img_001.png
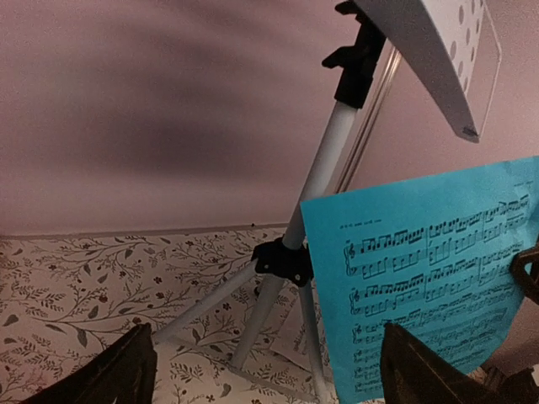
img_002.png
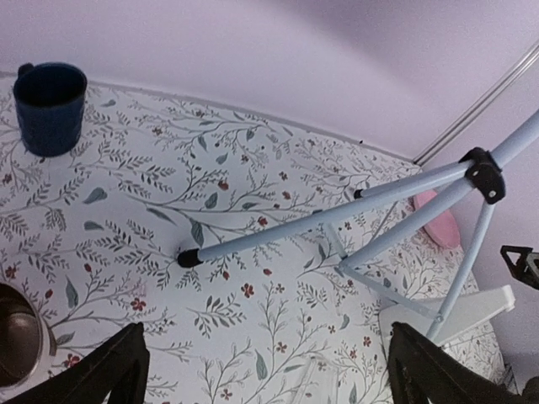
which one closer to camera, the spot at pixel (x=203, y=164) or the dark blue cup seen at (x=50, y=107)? the dark blue cup seen at (x=50, y=107)
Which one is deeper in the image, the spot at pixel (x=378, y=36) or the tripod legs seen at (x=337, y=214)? the spot at pixel (x=378, y=36)
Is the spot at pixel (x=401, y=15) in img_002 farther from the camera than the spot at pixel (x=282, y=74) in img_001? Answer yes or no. no
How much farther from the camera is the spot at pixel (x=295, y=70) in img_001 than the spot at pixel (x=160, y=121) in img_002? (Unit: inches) 9.0 inches
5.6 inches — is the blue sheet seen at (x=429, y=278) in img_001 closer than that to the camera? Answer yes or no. no
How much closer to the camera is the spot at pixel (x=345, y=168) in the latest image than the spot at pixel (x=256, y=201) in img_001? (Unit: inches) 7.8 inches
